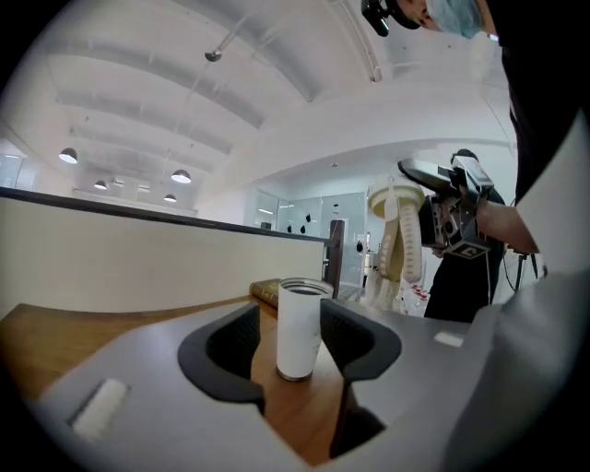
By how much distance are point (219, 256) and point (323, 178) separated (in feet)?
13.24

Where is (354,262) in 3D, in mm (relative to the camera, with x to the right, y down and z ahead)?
(1574, 720, 3314)

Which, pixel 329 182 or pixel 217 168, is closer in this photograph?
pixel 329 182

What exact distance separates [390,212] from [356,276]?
359.9 centimetres

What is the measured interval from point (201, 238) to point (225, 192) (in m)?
4.07

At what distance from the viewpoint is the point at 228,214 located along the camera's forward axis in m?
3.71

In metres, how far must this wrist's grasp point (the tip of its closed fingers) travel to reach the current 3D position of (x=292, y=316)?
0.09

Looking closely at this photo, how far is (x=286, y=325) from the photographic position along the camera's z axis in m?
0.18

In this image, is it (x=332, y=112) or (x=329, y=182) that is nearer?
(x=332, y=112)

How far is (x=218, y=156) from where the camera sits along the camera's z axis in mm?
3746

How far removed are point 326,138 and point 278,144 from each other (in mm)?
1060

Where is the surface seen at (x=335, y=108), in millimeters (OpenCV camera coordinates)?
(687, -2023, 1731)

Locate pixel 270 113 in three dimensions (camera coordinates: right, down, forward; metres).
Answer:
(-0.500, -2.773, 2.599)

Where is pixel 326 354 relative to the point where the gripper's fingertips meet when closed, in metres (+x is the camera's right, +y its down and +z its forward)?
(0.066, 0.206, 0.129)

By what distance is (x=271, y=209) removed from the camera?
4241 mm

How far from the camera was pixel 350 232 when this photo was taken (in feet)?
11.31

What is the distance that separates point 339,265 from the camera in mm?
1662

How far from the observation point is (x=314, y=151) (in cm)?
190.7

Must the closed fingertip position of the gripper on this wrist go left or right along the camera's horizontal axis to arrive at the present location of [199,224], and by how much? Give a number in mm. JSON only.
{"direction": "left", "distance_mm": 313}

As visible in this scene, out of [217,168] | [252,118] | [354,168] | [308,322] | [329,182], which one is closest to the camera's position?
[308,322]

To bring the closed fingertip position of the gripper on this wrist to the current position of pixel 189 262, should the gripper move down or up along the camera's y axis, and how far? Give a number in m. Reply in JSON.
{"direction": "down", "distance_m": 0.037}

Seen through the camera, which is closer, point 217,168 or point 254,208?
point 254,208

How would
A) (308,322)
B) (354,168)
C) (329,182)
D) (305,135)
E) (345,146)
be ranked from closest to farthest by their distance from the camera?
(308,322), (345,146), (305,135), (354,168), (329,182)

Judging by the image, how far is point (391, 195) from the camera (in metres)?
0.16

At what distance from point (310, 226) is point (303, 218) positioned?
371mm

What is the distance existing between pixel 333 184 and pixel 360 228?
56.58 inches

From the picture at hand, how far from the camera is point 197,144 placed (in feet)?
10.10
